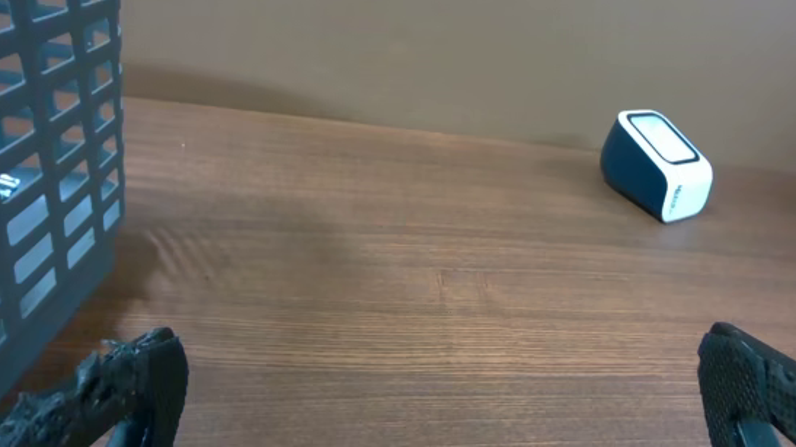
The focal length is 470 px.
Question: Should you shift left or right to be lined up with the basket near <56, 206>?
Answer: Left.

